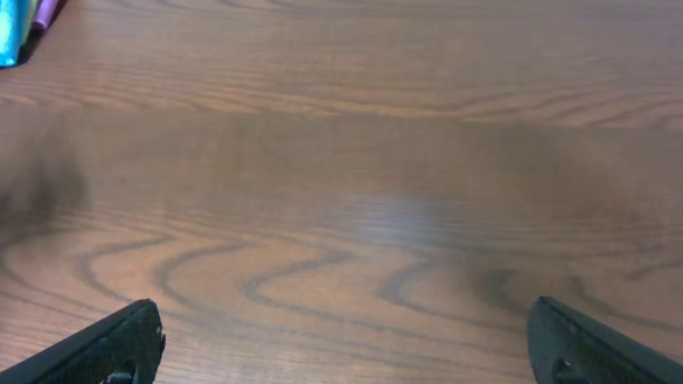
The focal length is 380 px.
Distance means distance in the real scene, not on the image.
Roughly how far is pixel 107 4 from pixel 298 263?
1.941 feet

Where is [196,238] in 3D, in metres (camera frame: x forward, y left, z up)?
(0.407, 0.156, -0.050)

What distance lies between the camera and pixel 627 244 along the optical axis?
362 mm

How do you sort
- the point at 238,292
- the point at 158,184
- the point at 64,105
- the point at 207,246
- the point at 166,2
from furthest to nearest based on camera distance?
the point at 166,2 > the point at 64,105 > the point at 158,184 > the point at 207,246 > the point at 238,292

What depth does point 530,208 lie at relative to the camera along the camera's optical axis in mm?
389

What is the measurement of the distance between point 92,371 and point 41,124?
1.931 ft

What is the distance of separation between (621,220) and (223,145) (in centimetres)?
44.1

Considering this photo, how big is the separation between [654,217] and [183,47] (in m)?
0.627

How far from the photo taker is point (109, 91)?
0.533m

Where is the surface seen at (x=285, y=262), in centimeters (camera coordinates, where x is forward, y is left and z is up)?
(38.6, 5.7, -7.1)

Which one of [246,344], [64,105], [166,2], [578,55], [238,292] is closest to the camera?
[246,344]

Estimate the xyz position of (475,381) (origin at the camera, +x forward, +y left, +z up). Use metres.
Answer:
(0.319, -0.113, -0.159)

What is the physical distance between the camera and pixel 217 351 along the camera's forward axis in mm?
349

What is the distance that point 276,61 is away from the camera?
531mm

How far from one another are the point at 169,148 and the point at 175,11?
286 mm

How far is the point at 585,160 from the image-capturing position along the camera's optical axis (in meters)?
0.409

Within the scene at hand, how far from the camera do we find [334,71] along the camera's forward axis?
0.510 metres

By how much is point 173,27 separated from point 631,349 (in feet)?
2.217

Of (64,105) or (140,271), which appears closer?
(140,271)

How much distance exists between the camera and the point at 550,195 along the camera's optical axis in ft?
1.290

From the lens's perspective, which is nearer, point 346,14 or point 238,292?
point 238,292

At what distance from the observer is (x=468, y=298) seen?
352 millimetres

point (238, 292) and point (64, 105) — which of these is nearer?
point (238, 292)
